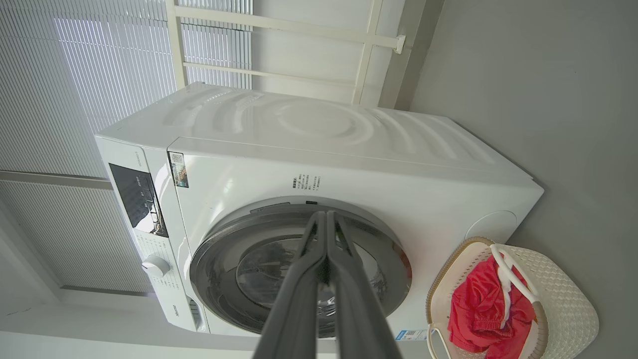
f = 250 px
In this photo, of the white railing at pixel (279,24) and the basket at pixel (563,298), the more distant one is the white railing.
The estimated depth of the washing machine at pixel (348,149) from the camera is 48.8 centimeters.
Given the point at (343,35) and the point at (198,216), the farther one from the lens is the point at (343,35).
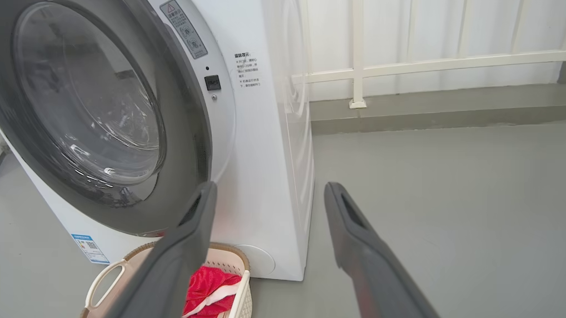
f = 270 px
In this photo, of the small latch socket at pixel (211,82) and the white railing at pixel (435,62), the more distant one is the white railing.
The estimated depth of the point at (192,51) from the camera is 39.6 centimeters.
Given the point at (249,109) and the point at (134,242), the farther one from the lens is the point at (134,242).
